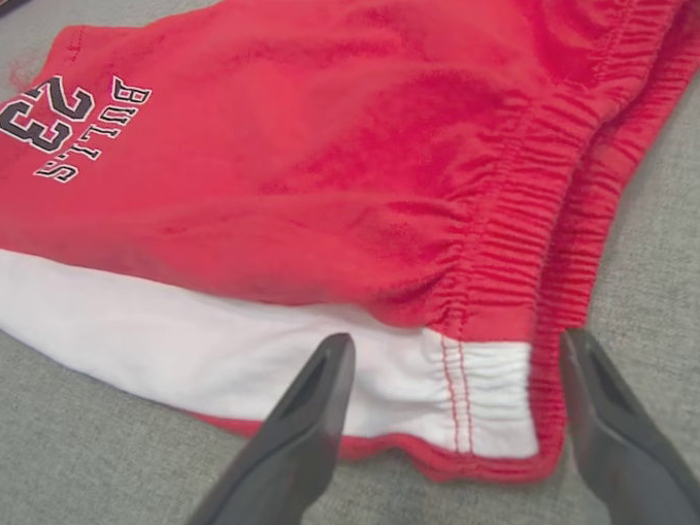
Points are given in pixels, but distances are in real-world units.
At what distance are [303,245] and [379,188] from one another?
0.03m

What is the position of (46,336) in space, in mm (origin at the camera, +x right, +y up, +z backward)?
(-95, -24, -182)

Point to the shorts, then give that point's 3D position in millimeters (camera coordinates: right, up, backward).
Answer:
(367,126), at (5, 40, -153)

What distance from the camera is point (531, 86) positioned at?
131mm

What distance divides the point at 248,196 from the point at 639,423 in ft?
0.40

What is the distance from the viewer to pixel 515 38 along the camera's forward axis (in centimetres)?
16.1

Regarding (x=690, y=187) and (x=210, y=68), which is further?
(x=210, y=68)

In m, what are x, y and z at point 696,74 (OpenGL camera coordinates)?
(0.110, 0.061, -0.146)

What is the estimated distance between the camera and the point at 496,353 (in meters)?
0.10

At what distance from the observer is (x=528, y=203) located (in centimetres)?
11.1

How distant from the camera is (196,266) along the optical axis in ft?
0.51

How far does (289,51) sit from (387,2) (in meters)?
0.04

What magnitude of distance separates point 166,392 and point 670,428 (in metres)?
0.13

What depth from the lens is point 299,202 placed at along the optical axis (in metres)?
0.14

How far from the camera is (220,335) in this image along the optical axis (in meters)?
0.14

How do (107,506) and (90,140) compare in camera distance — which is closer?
(107,506)

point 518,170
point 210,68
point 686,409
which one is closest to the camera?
point 686,409

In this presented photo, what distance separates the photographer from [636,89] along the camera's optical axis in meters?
0.13
